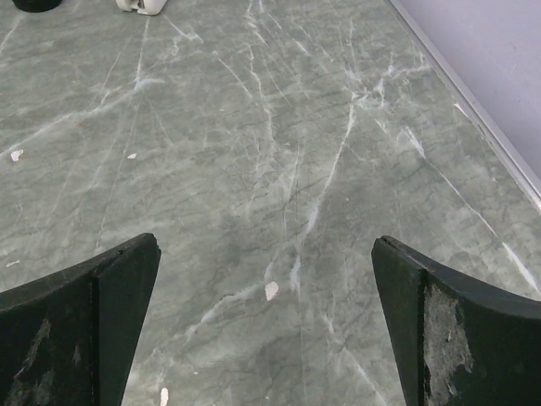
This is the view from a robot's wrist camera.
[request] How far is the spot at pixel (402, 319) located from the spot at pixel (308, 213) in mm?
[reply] 127mm
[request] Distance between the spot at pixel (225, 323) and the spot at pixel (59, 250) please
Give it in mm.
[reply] 106mm
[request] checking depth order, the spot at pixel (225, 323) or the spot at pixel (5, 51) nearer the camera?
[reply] the spot at pixel (225, 323)
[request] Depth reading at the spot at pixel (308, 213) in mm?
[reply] 237mm
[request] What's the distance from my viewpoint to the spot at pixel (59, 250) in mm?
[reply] 214mm
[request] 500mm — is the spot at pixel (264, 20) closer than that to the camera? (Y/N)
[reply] Y
